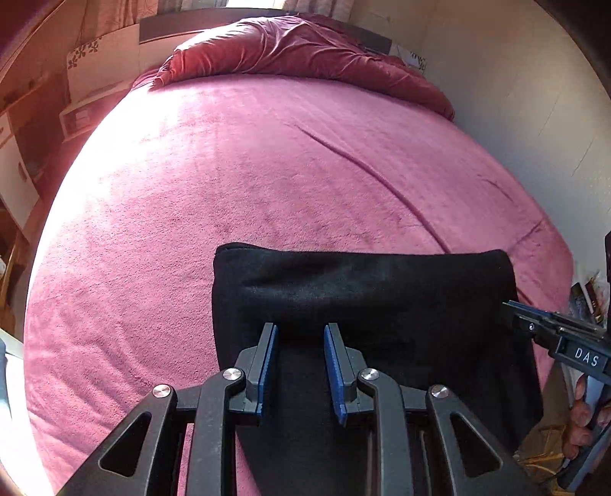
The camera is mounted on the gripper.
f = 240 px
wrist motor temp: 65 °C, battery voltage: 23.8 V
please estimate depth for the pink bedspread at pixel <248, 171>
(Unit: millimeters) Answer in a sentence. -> The z-distance from the camera to the pink bedspread at pixel <248, 171> is 318 millimetres.
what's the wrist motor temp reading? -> The wrist motor temp is 65 °C.
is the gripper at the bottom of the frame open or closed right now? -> The gripper is open, with a gap between its two jaws.
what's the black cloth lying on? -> the pink bed cover
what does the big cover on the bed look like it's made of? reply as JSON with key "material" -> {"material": "soft plush fabric"}
